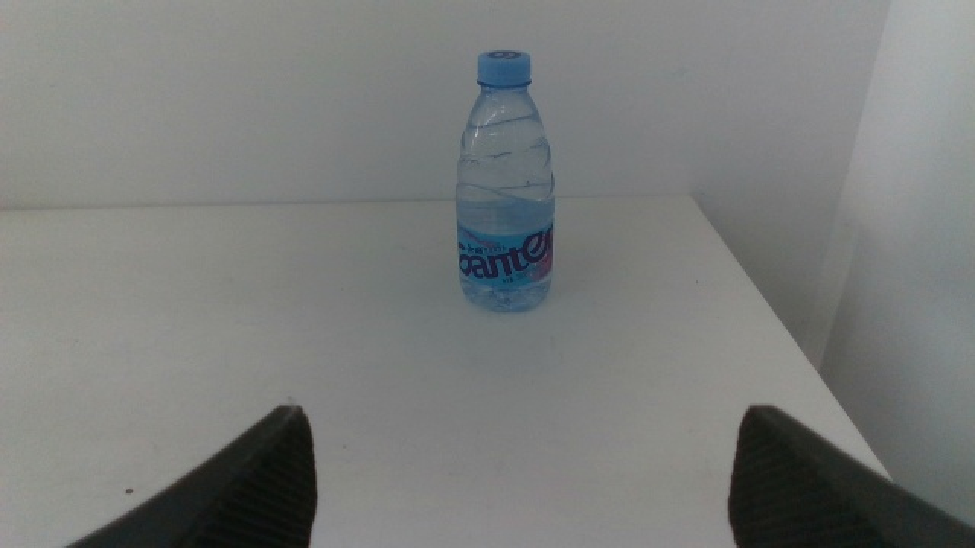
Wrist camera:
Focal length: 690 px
fingertip-to-bottle located at <506, 181> distance: 31.2 cm
